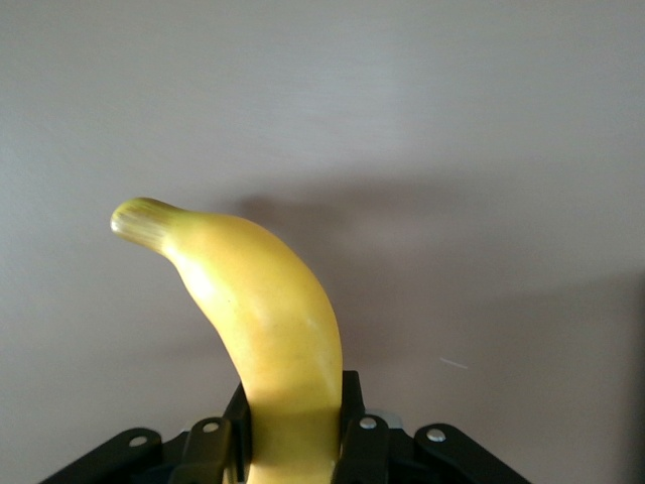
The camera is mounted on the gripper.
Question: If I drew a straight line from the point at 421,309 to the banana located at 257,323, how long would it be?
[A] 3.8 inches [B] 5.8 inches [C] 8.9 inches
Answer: B

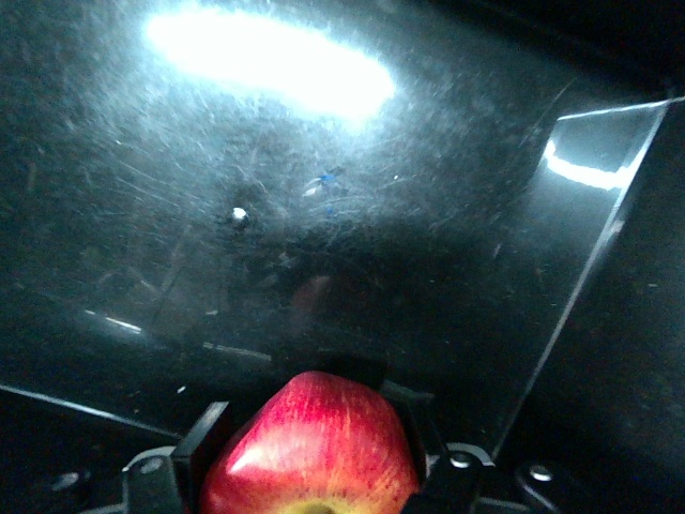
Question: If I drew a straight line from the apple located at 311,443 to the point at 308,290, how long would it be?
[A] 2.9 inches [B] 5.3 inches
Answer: A

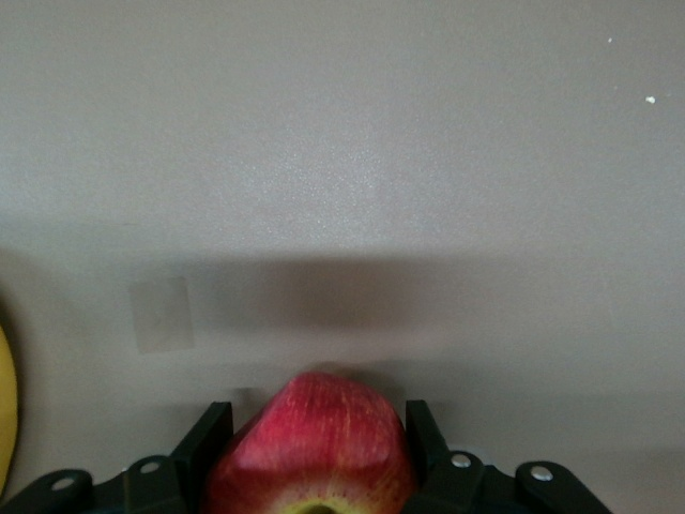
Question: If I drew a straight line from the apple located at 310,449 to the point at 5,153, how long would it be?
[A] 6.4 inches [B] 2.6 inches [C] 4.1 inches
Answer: A

